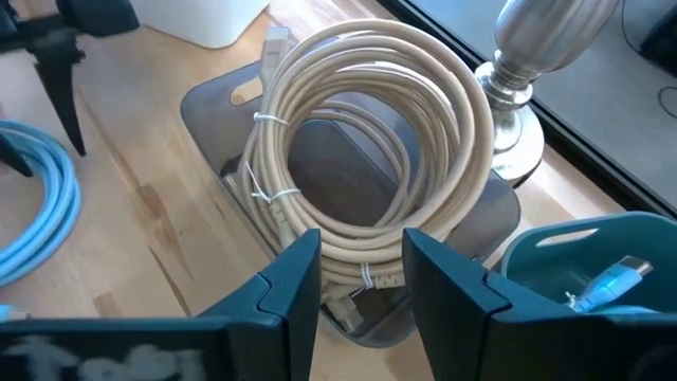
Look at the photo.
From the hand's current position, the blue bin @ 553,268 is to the right.
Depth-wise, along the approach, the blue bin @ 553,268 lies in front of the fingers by 129 millimeters.
